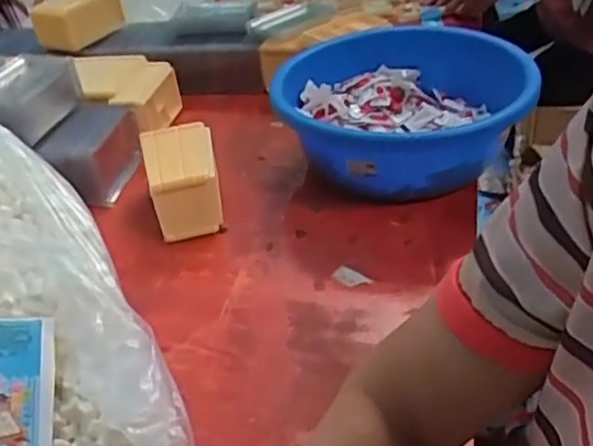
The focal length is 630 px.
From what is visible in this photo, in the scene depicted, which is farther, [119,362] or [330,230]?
[330,230]

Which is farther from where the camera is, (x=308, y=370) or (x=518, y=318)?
(x=308, y=370)

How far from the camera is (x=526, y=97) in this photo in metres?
0.71

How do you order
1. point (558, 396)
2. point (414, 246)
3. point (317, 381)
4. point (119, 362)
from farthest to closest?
point (414, 246)
point (317, 381)
point (119, 362)
point (558, 396)

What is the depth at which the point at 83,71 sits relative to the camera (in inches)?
39.76

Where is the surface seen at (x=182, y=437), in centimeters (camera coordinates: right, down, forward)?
(-8.2, 15.3, 45.3)

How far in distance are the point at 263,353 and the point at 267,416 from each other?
7.2 centimetres

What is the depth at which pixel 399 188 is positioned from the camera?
2.395 feet

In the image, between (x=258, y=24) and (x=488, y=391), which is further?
(x=258, y=24)

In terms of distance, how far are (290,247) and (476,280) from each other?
429 millimetres

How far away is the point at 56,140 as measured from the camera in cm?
82.2

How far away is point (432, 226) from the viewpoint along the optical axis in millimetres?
727

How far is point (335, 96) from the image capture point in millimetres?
866

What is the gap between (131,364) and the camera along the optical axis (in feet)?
1.67

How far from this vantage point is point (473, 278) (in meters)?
0.32

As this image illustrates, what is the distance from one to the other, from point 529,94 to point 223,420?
19.07 inches

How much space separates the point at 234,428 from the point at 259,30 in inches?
27.72

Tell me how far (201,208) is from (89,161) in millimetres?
159

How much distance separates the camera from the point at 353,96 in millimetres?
884

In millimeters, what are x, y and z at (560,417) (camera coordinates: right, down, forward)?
(127, 93, 304)

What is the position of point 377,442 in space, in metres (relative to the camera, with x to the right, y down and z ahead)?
(0.043, 0.115, 0.333)

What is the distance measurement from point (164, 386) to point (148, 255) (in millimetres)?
263

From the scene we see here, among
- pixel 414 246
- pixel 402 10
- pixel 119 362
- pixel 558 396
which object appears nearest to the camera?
pixel 558 396
